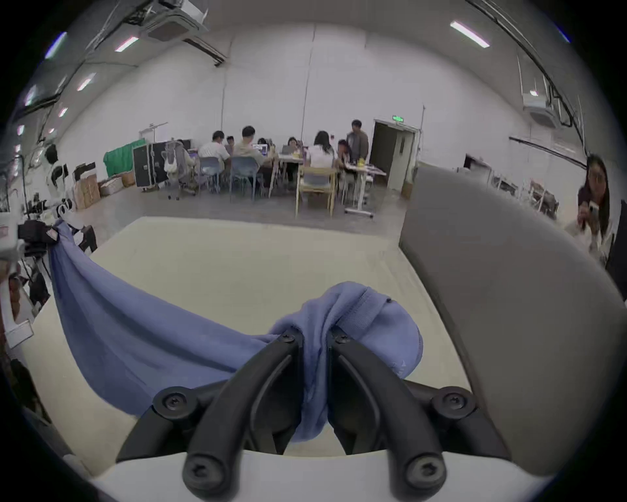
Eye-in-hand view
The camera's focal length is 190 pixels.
Tell me by how much pixel x=281, y=141 is farther from the camera than pixel x=323, y=213. In cm, please. A rough figure will do. Digits only.
197
Tell me by how much pixel x=294, y=143 is farther from the camera than pixel x=245, y=155. In cm, please. A rough figure will do. Digits only.
131
Tell me by how much pixel x=273, y=99 is farther from the camera than pixel x=152, y=255. In cm, please. A rough figure will do. Digits only.
342
Pixel x=173, y=192: more than 150cm from the lens or not? Write 1 for yes and 0 for no.
1
Not the pixel distance, the real one: how far is pixel x=294, y=143 from pixel x=281, y=141 in cm? A rough figure will do. Digits only.
145
Find the real distance, not the image one, between pixel x=152, y=255 and pixel x=245, y=155. In cm, please. A rough figure will do. Digits only.
227
What's the length of the vector from pixel x=323, y=213 to pixel x=273, y=99 in cm? A rough figure will do. Digits only.
423
